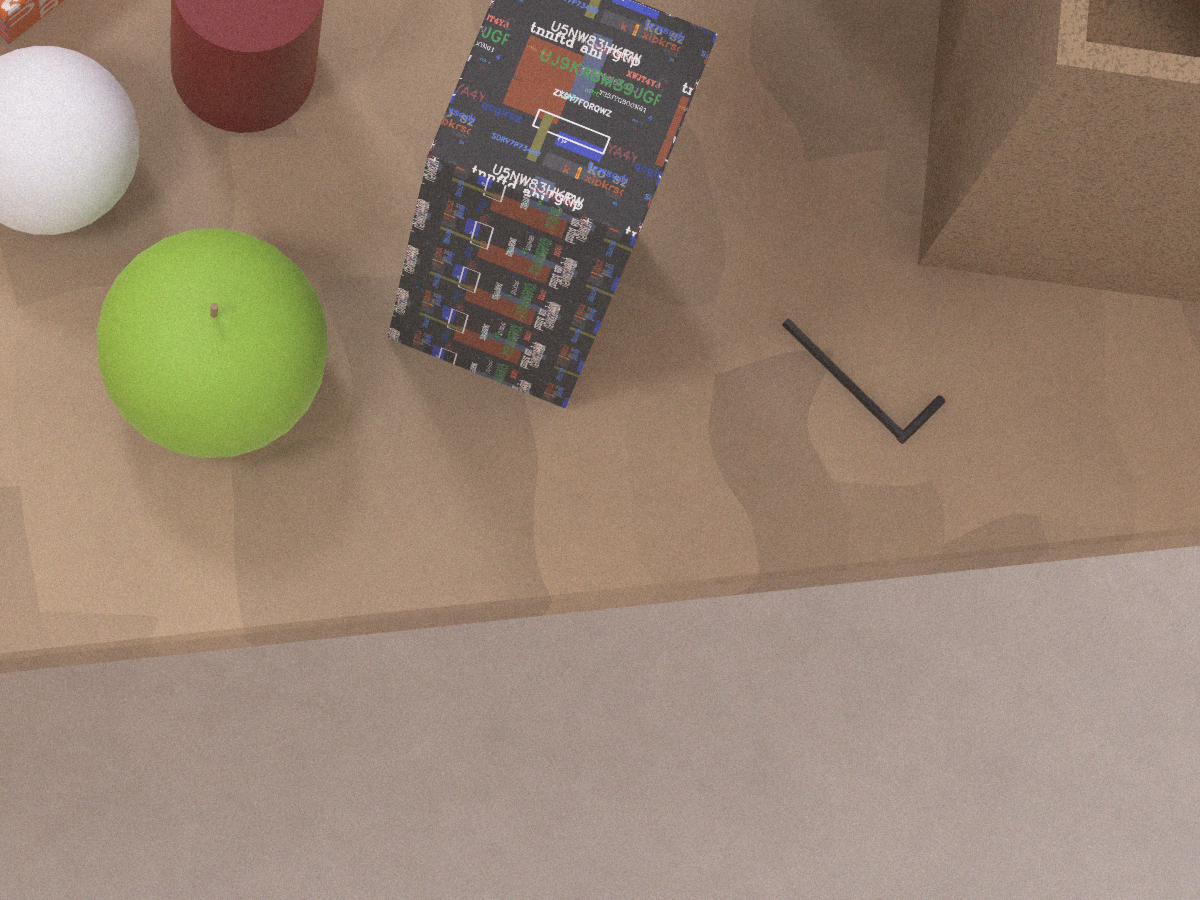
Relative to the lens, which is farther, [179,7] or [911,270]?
[911,270]

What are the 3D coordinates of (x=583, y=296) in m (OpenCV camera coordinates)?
(-0.005, -0.050, 1.206)

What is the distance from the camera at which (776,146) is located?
1.37 m

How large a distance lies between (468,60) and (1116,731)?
1.22 m

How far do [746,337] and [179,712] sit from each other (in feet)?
3.04

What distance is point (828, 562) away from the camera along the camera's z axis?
1.33m

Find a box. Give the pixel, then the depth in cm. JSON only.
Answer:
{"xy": [543, 185], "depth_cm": 113.5}

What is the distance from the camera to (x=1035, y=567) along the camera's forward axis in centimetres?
228.5

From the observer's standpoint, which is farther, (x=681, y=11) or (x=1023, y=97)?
(x=681, y=11)

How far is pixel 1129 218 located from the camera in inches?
50.78

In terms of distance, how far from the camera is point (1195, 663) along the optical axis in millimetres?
2282

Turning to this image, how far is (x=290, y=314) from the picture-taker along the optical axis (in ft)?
4.15

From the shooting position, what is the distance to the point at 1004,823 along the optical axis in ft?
7.36

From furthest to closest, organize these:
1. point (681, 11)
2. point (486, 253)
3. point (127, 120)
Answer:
point (681, 11), point (127, 120), point (486, 253)

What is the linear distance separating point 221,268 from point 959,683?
1.08m

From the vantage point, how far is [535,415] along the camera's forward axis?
1.33 m

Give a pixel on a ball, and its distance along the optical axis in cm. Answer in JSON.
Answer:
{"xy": [62, 140], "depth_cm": 127.3}

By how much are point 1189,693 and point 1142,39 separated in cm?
94.7

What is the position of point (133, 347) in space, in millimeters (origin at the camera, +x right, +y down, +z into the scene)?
(-159, -35, 1258)
